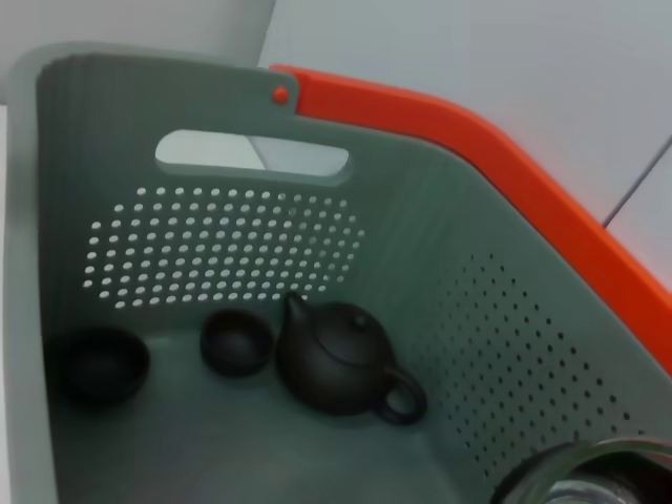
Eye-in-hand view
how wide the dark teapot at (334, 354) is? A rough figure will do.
0.09 m
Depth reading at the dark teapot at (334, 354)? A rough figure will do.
0.39 m
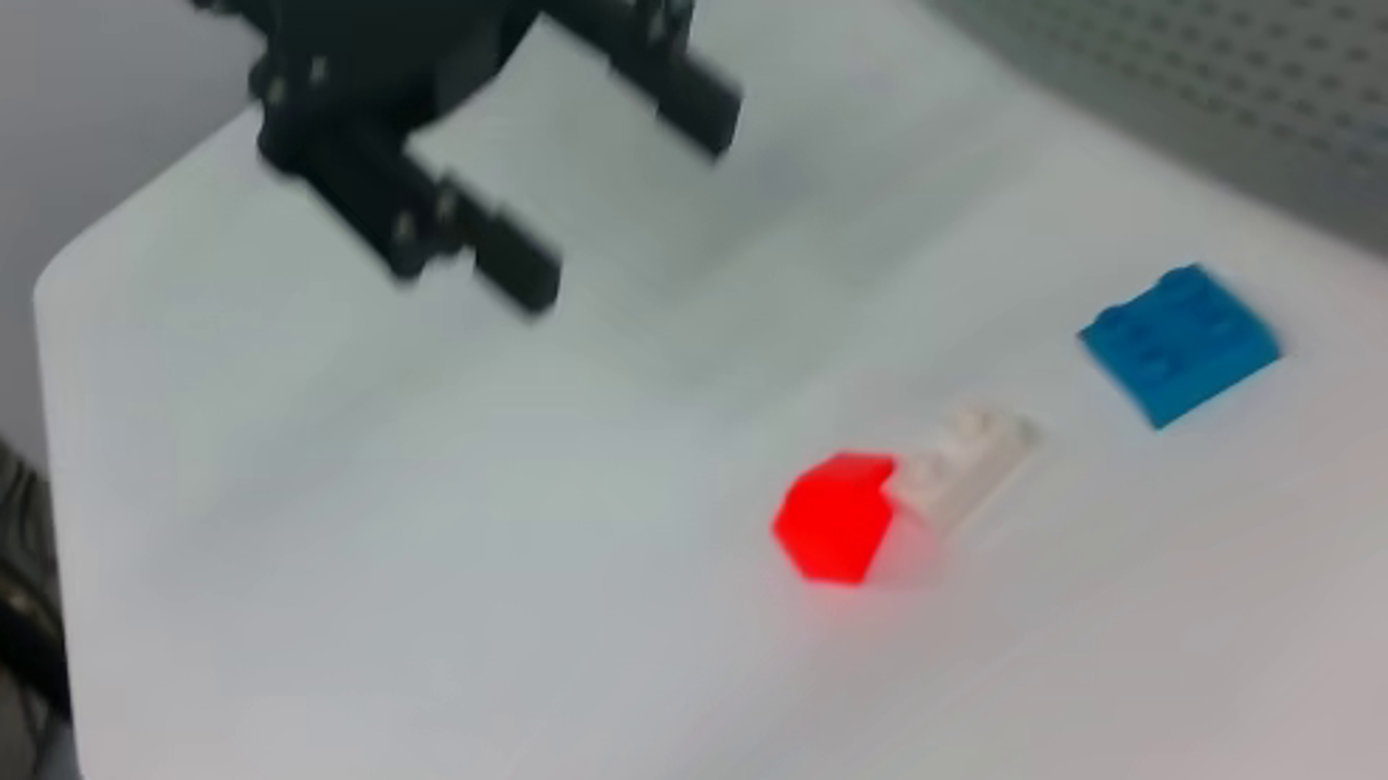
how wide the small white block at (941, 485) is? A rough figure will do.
0.02 m
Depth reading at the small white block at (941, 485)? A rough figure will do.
0.39 m
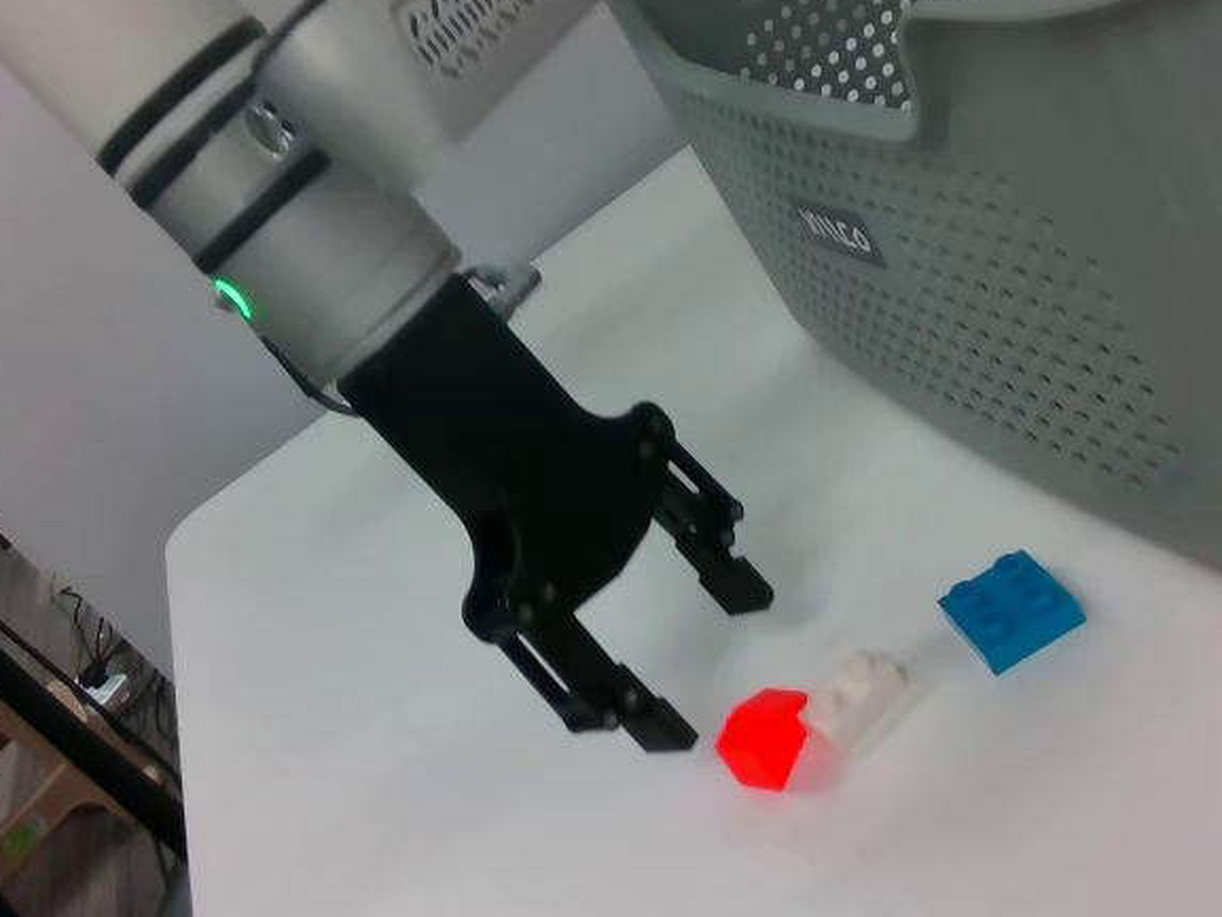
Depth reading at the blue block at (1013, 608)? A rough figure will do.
0.38 m
